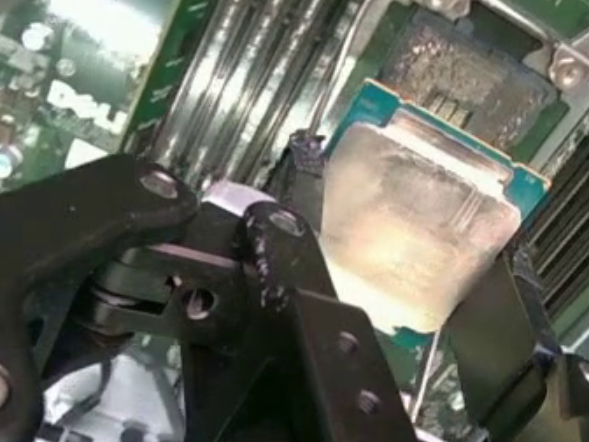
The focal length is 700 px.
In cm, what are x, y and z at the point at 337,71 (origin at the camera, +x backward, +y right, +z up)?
(-21.6, 1.3, 4.5)

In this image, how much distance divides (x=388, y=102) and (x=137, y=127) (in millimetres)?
92

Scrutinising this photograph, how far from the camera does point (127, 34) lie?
0.217m

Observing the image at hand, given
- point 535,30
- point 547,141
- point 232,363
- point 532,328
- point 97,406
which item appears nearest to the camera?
point 232,363

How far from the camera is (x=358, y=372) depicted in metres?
0.081

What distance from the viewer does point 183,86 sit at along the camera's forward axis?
0.720 ft

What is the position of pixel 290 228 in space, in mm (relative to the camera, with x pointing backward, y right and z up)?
(-114, -1, -1)

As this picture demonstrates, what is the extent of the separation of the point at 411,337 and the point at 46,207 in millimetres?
94

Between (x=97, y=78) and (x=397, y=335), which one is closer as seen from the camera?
(x=397, y=335)

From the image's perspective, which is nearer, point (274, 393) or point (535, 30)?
point (274, 393)

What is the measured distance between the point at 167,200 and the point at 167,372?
17.5 centimetres

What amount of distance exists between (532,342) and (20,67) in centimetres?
17.8

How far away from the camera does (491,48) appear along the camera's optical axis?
206 millimetres

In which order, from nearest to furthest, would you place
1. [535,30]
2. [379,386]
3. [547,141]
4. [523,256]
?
1. [379,386]
2. [523,256]
3. [535,30]
4. [547,141]

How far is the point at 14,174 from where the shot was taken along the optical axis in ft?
0.805

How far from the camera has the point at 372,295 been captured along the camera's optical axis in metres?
0.151

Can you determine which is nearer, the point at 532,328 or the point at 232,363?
the point at 232,363

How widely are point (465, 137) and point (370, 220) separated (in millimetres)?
25

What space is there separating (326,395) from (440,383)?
0.217m

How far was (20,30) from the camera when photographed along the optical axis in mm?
220

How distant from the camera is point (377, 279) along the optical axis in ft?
0.490

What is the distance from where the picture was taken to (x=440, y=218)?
0.465ft

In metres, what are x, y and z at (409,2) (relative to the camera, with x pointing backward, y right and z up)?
(-0.203, 0.033, 0.063)
